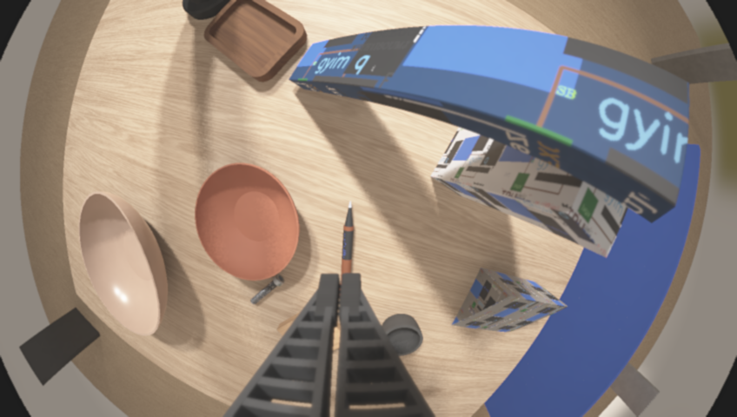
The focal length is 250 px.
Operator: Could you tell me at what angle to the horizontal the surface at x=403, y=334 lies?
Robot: about 0 degrees
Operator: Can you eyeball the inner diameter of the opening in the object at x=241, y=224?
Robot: about 10.7 cm
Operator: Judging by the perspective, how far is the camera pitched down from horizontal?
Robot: about 79 degrees
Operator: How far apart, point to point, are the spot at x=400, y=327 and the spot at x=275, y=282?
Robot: about 14.7 cm
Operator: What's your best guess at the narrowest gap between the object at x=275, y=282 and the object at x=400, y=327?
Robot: about 11.7 cm
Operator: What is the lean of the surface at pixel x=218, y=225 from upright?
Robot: about 48 degrees
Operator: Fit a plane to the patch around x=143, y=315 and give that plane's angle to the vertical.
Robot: about 34 degrees
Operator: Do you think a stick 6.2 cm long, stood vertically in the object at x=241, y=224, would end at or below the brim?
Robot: no
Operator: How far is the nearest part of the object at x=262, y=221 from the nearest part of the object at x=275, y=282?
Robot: about 2.1 cm
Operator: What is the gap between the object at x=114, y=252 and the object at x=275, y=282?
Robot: about 10.9 cm
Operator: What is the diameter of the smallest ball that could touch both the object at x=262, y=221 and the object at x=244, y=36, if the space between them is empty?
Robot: about 8.5 cm
